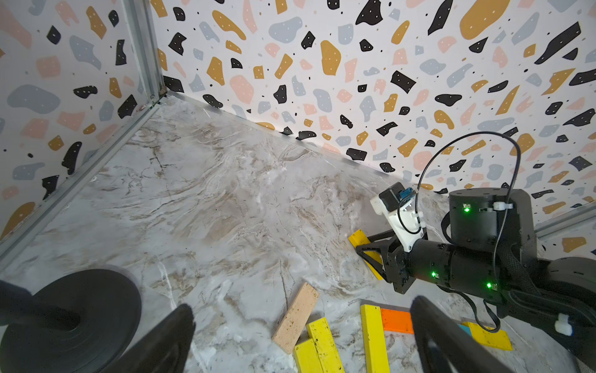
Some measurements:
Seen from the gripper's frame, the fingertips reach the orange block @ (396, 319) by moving 16.8 cm to the right, 24.1 cm down and 15.9 cm forward.
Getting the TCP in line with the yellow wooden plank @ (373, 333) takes 12.2 cm to the right and 23.7 cm down.
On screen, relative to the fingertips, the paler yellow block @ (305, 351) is lower.
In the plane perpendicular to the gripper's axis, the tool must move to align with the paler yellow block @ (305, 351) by 1.5 cm to the right and 22.0 cm down.
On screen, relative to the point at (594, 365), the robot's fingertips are higher.
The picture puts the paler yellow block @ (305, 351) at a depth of 28.5 cm.
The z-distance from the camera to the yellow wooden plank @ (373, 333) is 32.3 cm.
